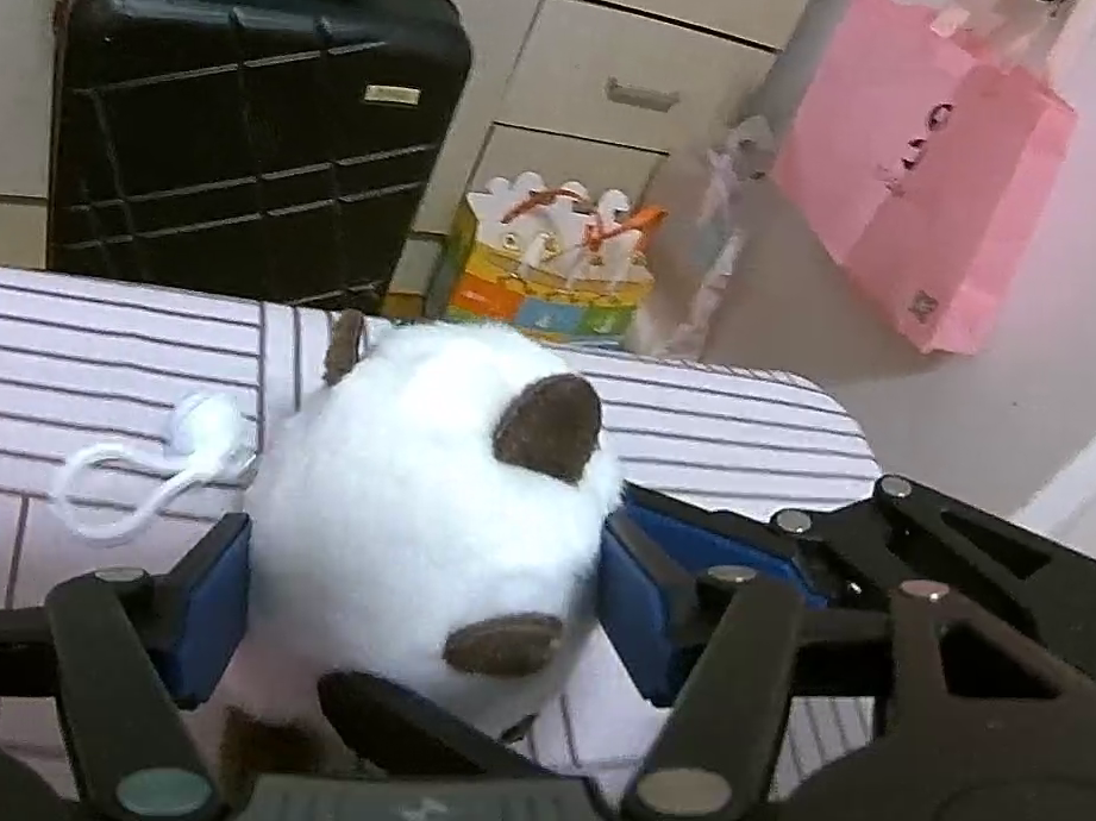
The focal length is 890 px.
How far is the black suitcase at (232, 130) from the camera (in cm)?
77.3
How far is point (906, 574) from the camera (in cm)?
14.4
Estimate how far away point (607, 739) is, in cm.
18.9
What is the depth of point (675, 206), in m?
1.103
